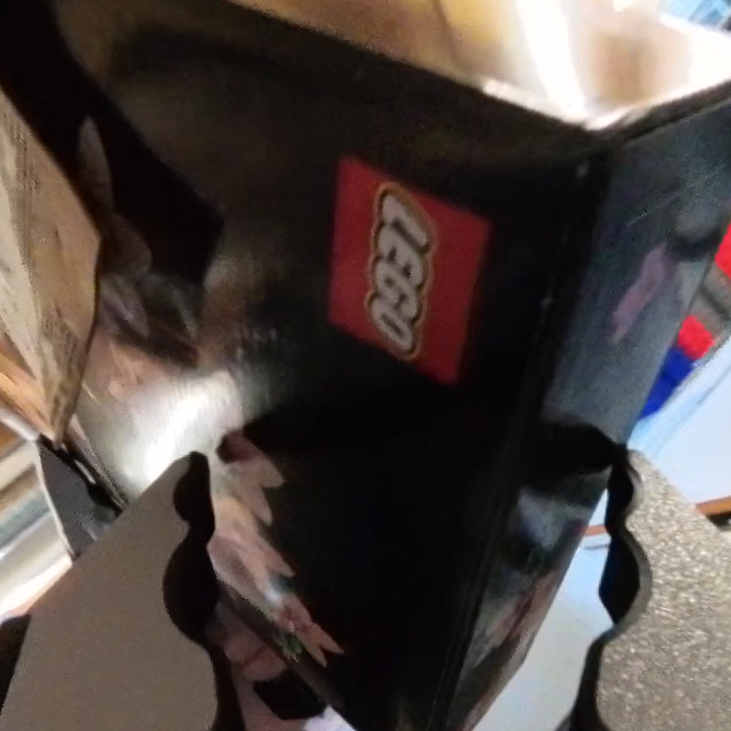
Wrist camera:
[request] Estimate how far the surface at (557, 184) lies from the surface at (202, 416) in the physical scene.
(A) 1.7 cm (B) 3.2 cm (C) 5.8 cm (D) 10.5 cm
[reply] (D) 10.5 cm
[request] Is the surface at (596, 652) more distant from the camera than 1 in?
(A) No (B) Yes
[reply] (B) Yes
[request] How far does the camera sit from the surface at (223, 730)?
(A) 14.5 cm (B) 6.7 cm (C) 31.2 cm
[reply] (B) 6.7 cm
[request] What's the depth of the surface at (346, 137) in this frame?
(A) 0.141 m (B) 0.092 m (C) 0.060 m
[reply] (B) 0.092 m
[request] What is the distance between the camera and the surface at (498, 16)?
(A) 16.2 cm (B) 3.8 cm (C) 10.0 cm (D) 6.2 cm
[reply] (C) 10.0 cm
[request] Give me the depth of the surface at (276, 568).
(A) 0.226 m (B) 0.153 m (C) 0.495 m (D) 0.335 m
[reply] (B) 0.153 m
